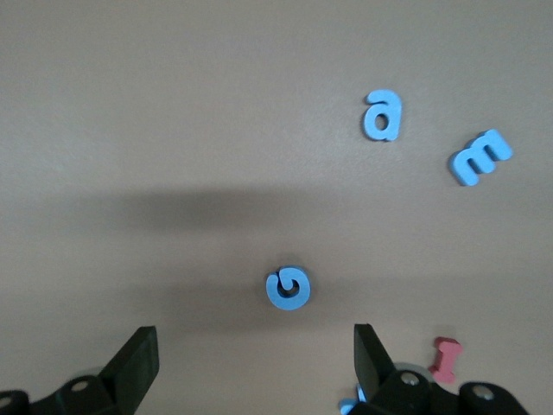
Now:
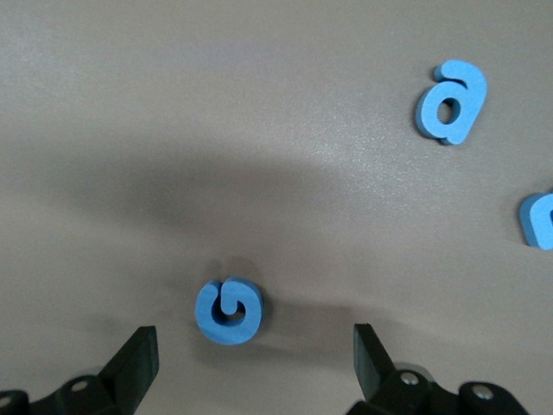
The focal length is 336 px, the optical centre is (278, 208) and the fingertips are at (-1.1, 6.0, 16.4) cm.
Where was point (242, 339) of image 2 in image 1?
[301, 303]
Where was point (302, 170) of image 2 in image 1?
[304, 185]
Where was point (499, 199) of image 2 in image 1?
[435, 162]
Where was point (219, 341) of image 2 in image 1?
[284, 308]
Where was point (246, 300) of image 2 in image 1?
[297, 278]
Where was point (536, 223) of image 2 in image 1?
[460, 170]
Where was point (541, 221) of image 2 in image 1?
[463, 168]
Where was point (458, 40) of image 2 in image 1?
[373, 76]
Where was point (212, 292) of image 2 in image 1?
[274, 279]
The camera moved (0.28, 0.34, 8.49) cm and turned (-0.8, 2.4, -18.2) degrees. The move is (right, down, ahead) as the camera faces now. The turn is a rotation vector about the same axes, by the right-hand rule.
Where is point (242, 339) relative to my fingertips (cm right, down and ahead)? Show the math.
Match in image 1: (301, 303)
Lens distortion: small
Without the rotation = (301, 303) rotated by (0.8, -2.4, 18.2) degrees = (257, 298)
Disparity in y = 298 − 339 = -41 px
Pixels from centre = 298 − 208 = 90 px
Depth = (focal length × move down − pixels from centre × move ahead) / disparity = (336 × 0.34 − 90 × 8.49) / (-41) = (114.24 − 764.1) / (-41) = -649.86 / (-41) = 15.9 cm
Right of the camera = (x − centre x) × depth / focal length = (242 − 278) × 15.9 / 336 = -1.7 cm
Down from the camera = (y − centre y) × depth / focal length = (339 − 208) × 15.9 / 336 = 6.2 cm
Offset = (right, down, depth) − fingertips = (-1.7, 6.2, 15.9) − (-1.1, 6.0, 16.4) = (-0.6, 0.2, -0.5) cm
If I closed now, would that point be between the fingertips? yes
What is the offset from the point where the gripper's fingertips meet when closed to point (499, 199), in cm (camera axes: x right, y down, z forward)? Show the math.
Match in image 1: (435, 162)
Lens distortion: small
Without the rotation = (435, 162) rotated by (0.8, -2.4, 18.2) degrees = (426, 206)
Disparity in x = 426 − 499 = -73 px
Pixels from centre = 426 − 278 = 148 px
Depth = (focal length × move right − pixels from centre × move ahead) / disparity = (336 × 0.28 − 148 × 8.49) / (-73) = (94.08 − 1256.52) / (-73) = -1162.44 / (-73) = 15.9 cm
Right of the camera ≈ 10.6 cm
Down from the camera ≈ -0.5 cm
Offset = (right, down, depth) − fingertips = (10.6, -0.5, 15.9) − (-1.1, 6.0, 16.4) = (11.7, -6.5, -0.5) cm
If I closed now, would that point be between the fingertips? no
